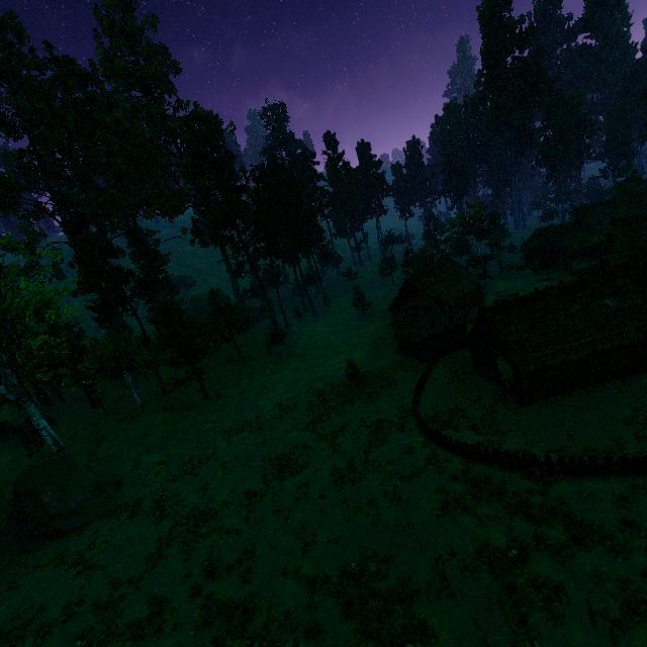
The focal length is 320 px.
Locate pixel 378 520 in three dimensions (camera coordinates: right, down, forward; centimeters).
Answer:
(327, 1166, 1919)

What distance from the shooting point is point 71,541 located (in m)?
25.2

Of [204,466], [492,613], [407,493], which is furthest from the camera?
[204,466]

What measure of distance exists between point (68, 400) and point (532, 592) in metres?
64.7

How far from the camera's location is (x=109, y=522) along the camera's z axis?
2614 cm

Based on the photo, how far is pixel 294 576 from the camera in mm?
17453

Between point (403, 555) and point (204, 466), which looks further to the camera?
point (204, 466)

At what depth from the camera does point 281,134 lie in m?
75.2

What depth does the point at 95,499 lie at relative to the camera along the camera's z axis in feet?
93.3

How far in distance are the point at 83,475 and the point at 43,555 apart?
6054 mm

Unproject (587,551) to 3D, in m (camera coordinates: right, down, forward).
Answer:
(10.80, 9.31, 13.21)

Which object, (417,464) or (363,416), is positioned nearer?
(417,464)

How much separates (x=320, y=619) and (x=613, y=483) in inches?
610

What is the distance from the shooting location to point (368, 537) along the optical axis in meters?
18.4

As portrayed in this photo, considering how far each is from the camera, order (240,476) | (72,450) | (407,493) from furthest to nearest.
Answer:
1. (72,450)
2. (240,476)
3. (407,493)

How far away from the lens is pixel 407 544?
1702 cm

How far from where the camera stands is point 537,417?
25.5 meters

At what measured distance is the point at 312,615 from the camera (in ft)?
50.7

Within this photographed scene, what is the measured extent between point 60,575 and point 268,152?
268 ft

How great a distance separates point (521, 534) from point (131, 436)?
3742 centimetres

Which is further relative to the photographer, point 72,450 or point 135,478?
point 72,450

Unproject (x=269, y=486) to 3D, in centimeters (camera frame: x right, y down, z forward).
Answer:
(-423, 1277, 2530)

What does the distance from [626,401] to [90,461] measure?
4832cm
